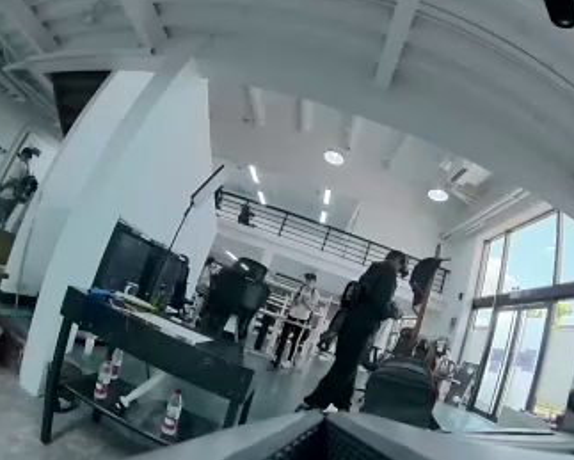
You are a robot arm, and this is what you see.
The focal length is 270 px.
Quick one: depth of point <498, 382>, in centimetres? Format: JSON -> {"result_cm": 375.6}
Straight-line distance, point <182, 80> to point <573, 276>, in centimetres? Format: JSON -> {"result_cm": 611.9}
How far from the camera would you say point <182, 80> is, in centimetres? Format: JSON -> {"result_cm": 206.8}
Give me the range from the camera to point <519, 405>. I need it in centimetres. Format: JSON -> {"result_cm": 304.5}
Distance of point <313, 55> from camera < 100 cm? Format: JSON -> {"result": false}
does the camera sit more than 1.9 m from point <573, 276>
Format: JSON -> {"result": true}
